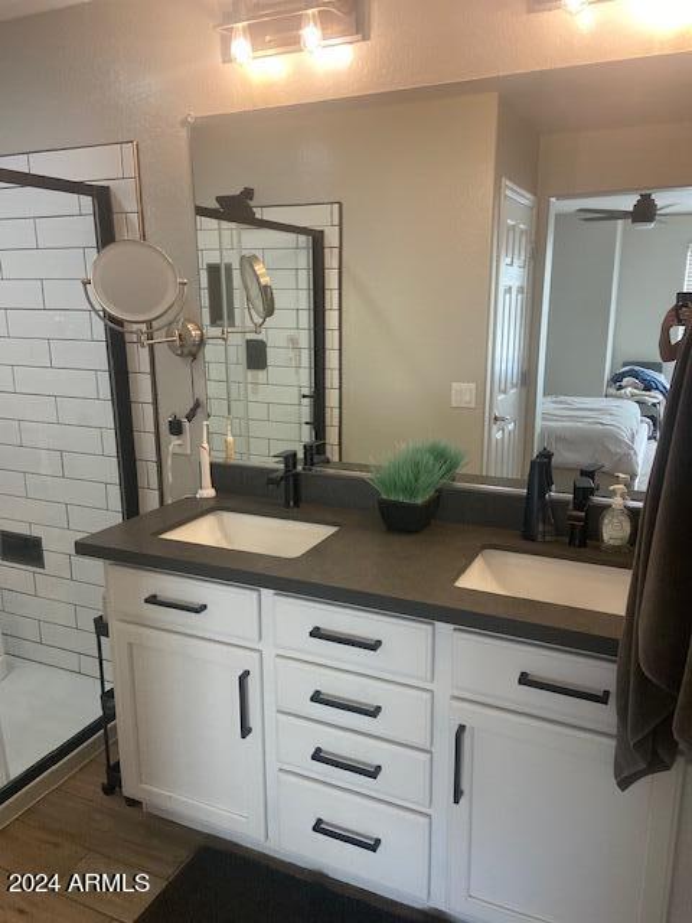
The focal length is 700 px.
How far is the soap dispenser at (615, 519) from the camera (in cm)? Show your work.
Opposite edges: (615, 484), (615, 547)
Real span ~ 15.9 cm
Span in pixels = 547 - 484 = 63 px
Distance from the camera = focal length * real span / span in pixels = 700 * 15.9 / 63 = 176.7 cm
